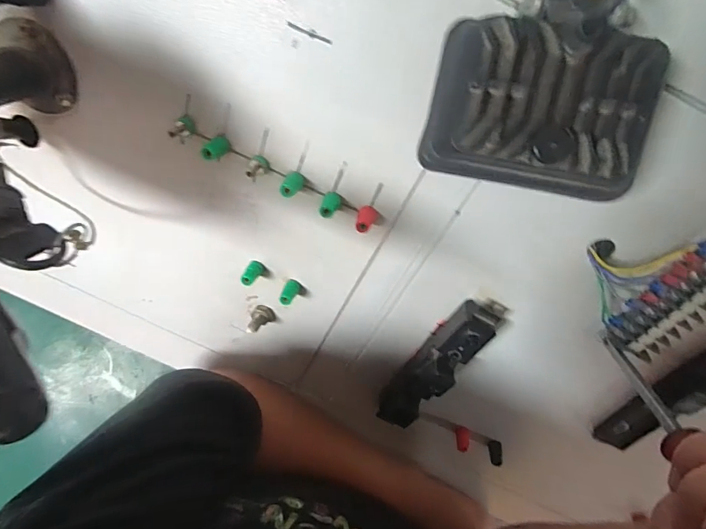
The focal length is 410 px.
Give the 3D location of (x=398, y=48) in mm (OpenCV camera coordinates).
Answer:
(26, -125, 240)

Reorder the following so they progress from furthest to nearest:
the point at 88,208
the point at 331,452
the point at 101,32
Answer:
the point at 331,452 > the point at 88,208 > the point at 101,32

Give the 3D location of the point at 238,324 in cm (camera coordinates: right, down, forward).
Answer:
(-10.8, 5.7, 38.8)

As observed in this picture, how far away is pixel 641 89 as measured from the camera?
0.189 meters

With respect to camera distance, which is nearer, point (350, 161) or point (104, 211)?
point (350, 161)

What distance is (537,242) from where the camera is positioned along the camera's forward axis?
296 millimetres

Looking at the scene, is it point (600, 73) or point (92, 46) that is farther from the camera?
point (92, 46)

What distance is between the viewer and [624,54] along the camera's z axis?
0.185m

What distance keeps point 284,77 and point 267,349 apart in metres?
0.243

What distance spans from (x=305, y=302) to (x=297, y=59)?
0.189m

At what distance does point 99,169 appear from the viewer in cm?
32.9

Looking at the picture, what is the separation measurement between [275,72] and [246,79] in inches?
0.79

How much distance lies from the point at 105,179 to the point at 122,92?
0.081 m

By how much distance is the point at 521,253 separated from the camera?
303 millimetres

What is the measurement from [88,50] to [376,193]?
0.213 m

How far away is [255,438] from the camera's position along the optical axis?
0.347 meters

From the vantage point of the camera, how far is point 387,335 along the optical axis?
1.239ft

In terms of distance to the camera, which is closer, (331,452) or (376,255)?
(376,255)

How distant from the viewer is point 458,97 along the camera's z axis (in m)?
0.203

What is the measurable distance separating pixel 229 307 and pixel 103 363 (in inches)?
46.73

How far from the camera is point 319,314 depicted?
36.0 cm

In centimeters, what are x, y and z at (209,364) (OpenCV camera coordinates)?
(-14.5, 10.2, 41.7)

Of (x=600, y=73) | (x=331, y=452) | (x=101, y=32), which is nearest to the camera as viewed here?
(x=600, y=73)
